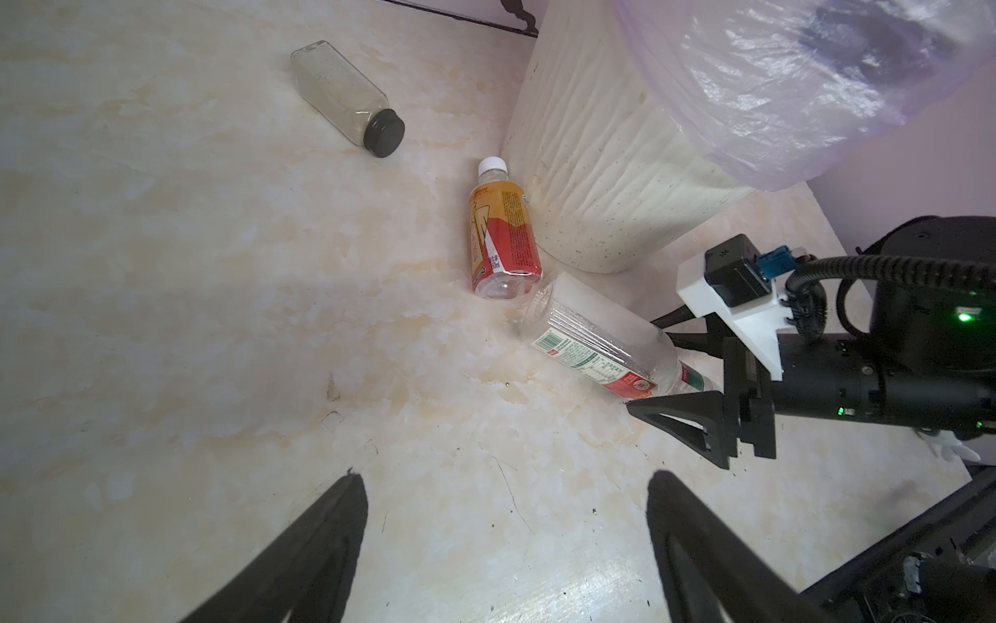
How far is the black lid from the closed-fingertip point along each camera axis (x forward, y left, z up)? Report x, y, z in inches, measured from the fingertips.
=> (9.2, 4.3, 8.0)
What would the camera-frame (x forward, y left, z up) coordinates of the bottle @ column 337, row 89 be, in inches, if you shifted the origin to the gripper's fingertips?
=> (8.9, 6.0, 9.2)
